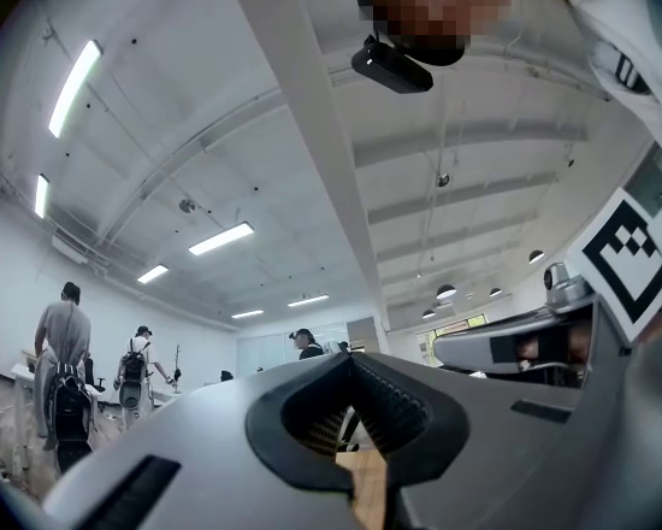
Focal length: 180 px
I want to know how far pixel (436, 271) is from the camera. Answer in a sentence.
Answer: From the lens, pixel (436, 271) is about 5.28 m away.
What is the distance between the camera and pixel (473, 304)? Answer in a sentence.
Answer: The scene depth at pixel (473, 304) is 5.66 m.
How far away from the viewer does pixel (415, 255) sit? Answer in a sentence.
Answer: The range from the camera to pixel (415, 255) is 4.86 m.
What is the depth value of pixel (343, 249)? Answer in a sentence.
Answer: Pixel (343, 249) lies at roughly 4.53 m from the camera.
What's the range from the camera to pixel (309, 118)? Answer in a sentence.
Answer: In this image, the depth of pixel (309, 118) is roughly 0.79 m.
